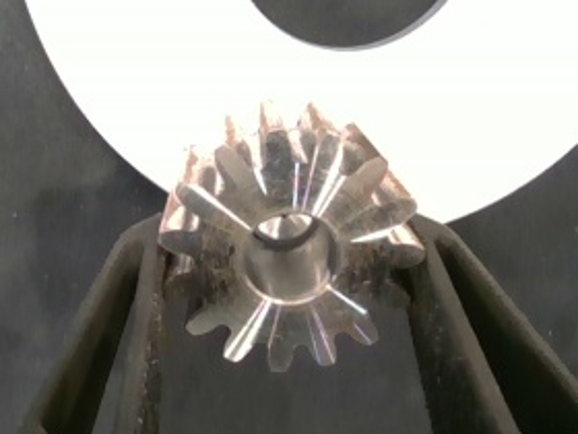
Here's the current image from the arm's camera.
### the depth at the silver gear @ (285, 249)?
approximately 10.4 cm

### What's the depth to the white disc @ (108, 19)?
approximately 14.4 cm

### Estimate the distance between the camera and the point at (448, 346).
approximately 9.5 cm

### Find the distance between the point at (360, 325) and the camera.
approximately 10.9 cm

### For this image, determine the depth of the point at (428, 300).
approximately 10.3 cm

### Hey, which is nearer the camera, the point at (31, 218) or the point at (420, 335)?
the point at (420, 335)

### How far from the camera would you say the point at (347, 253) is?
approximately 10.5 cm

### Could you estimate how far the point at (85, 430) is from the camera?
approximately 8.2 cm

